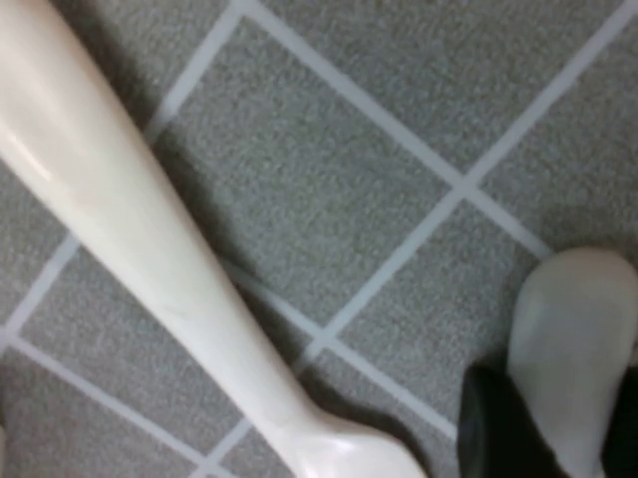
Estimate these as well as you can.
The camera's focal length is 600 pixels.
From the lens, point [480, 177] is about 10.6 cm away.
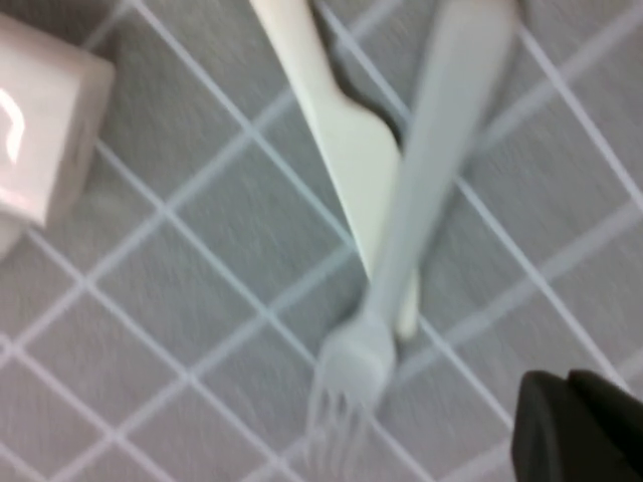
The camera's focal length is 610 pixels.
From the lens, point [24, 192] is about 17.1 cm away.
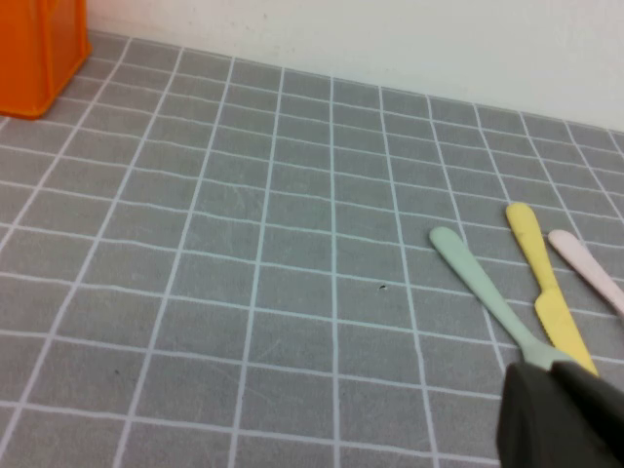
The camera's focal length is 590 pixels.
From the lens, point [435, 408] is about 33.4 cm away.
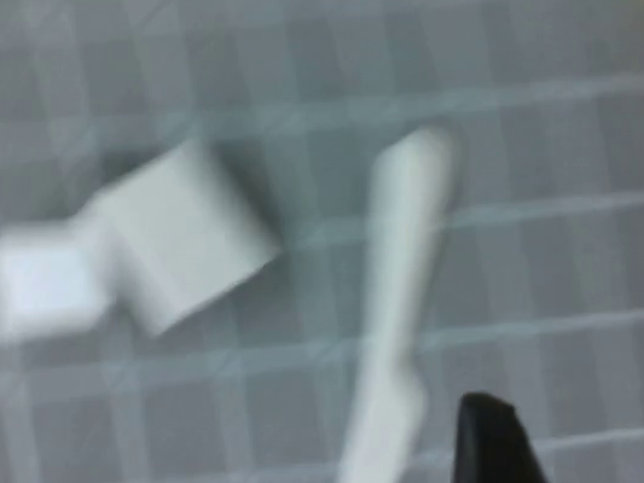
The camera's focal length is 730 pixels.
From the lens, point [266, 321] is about 28.5 cm away.
